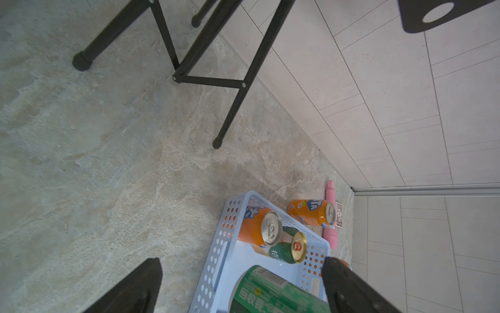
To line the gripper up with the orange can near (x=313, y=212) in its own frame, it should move 17.9 cm to the right and 21.4 cm down.
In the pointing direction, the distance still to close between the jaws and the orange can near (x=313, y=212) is 28.1 cm.
